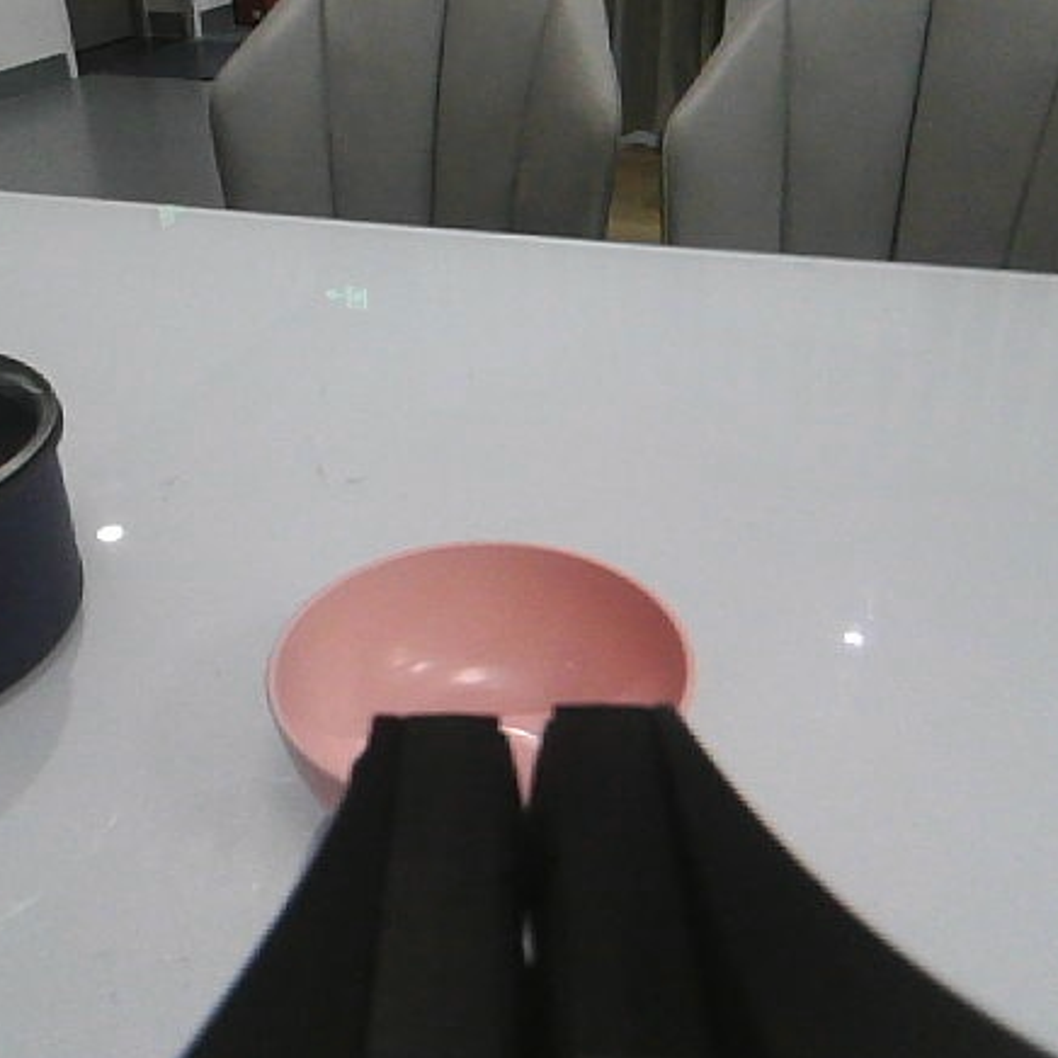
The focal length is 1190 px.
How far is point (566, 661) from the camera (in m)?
0.429
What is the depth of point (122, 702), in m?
0.453
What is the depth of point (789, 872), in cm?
8.9
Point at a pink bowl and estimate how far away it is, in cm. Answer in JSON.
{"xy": [481, 634], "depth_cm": 43.5}
